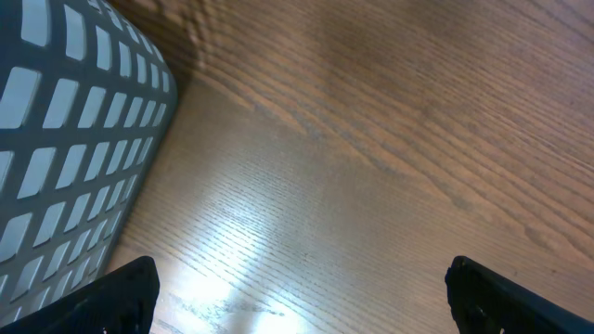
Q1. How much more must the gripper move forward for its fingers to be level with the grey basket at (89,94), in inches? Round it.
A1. 3 in.

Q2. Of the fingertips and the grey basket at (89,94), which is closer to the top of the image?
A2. The grey basket at (89,94).

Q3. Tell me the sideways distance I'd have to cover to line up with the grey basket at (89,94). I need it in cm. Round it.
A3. 11 cm to the left.

